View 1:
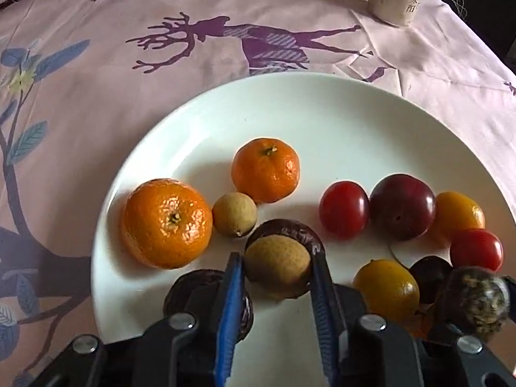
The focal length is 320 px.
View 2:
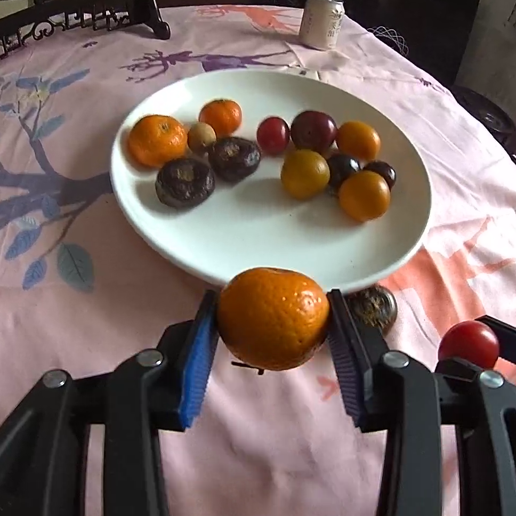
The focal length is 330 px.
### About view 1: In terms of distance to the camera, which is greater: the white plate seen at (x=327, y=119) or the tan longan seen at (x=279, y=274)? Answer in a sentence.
In terms of distance to the camera, between the white plate seen at (x=327, y=119) and the tan longan seen at (x=279, y=274) the larger belongs to the white plate.

